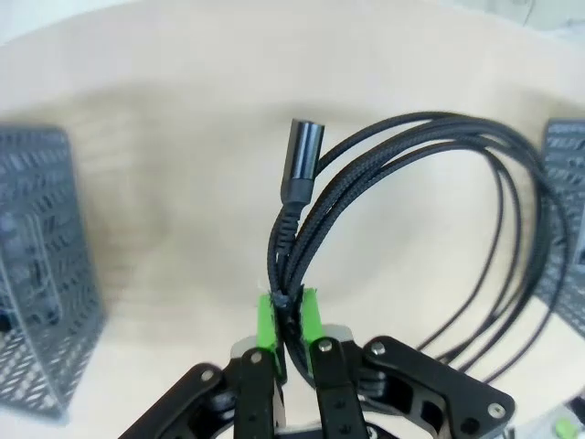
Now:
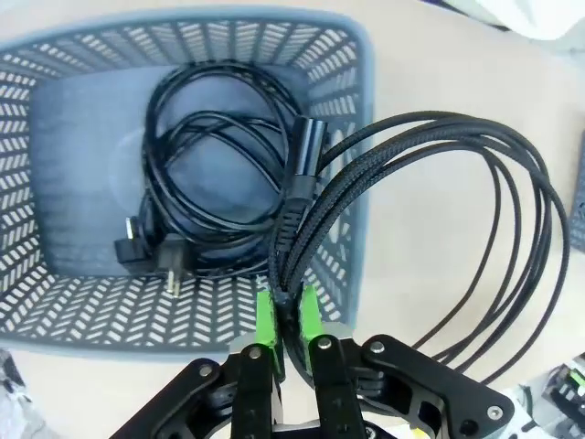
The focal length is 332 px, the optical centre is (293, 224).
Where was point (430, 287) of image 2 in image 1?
hidden
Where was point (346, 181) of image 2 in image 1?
moved
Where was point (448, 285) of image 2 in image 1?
hidden
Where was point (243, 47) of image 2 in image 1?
out of view
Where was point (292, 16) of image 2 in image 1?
out of view
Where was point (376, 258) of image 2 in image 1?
[184, 308]
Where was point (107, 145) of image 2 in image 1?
out of view
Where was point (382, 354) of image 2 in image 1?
on the gripper
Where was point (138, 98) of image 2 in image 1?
out of view
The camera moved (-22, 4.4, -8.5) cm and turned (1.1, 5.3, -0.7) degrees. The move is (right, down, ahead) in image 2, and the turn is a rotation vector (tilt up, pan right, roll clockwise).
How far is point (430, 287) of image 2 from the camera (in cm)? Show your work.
Same point in image 1: hidden, so can't triangulate
Depth by eye ≈ 39.0 cm
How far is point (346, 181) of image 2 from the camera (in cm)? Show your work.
Same point in image 1: it moved, so can't triangulate
Depth by eye ≈ 12.8 cm
